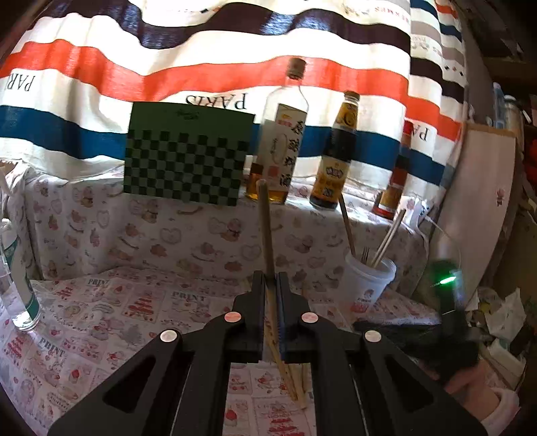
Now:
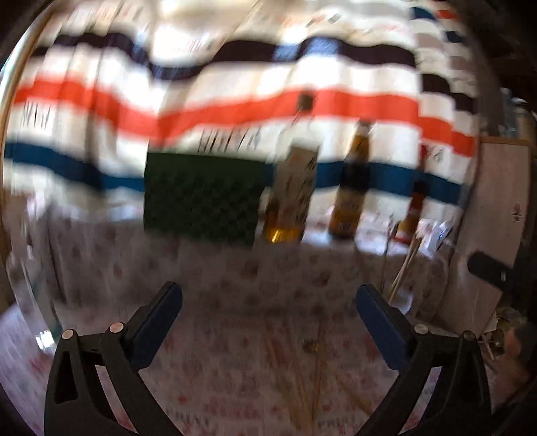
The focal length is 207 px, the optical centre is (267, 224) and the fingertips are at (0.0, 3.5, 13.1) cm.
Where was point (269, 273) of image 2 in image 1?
[251, 237]
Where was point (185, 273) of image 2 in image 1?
[164, 238]
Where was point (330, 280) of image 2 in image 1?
[313, 247]
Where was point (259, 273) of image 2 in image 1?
[241, 237]
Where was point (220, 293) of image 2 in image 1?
[200, 257]
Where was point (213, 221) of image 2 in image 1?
[195, 179]
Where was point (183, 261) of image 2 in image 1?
[162, 225]
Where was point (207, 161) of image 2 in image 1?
[192, 118]
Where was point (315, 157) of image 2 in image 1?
[302, 121]
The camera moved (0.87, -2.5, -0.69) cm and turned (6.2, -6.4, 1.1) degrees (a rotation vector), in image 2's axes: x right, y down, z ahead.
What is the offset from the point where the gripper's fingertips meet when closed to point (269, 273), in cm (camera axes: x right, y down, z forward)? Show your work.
Match in image 1: (251, 237)
Lens distortion: too large to triangulate
Depth ≈ 33.6 cm
Right of the camera ≈ 0.4 cm
Down from the camera ≈ 8.2 cm
From the fingertips = (right, down, depth) - fingertips = (0.4, 8.2, 33.6) - (0.0, 3.5, 13.1) = (0.4, 4.7, 20.5) cm
Between the fingers? no
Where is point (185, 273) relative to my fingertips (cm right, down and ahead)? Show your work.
Match in image 1: (164, 238)
Lens distortion: too large to triangulate
Depth ≈ 31.7 cm
Right of the camera ≈ -13.6 cm
Down from the camera ≈ 8.1 cm
From the fingertips = (right, down, depth) - fingertips = (-13.6, 8.1, 31.7) - (0.0, 3.5, 13.1) = (-13.6, 4.6, 18.6) cm
Between the fingers? no
